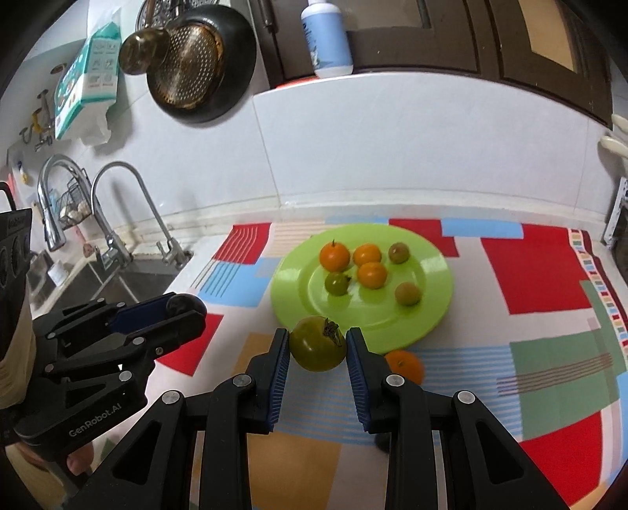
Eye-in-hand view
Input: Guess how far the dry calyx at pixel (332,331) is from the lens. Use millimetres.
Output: Its depth is about 110 millimetres.
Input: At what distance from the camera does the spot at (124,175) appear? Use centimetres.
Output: The depth is 43.8 centimetres.
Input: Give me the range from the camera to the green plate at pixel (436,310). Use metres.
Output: Approximately 0.223 metres.
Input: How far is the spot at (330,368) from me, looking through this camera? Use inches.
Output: Roughly 4.3 inches.
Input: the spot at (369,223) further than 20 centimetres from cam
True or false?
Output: True
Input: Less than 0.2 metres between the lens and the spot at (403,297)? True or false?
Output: False
